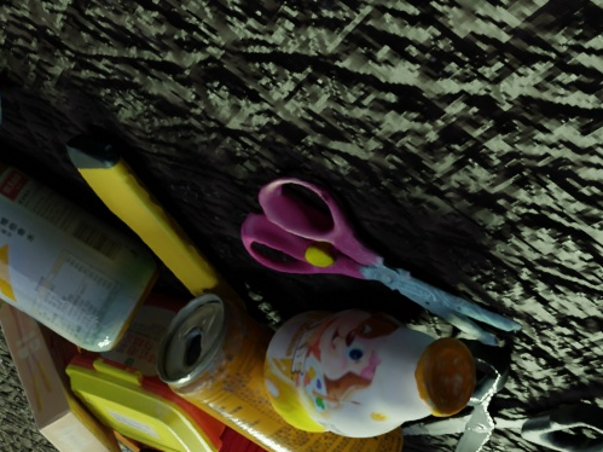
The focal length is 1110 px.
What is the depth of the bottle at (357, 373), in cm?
53.8
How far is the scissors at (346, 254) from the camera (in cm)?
48.9
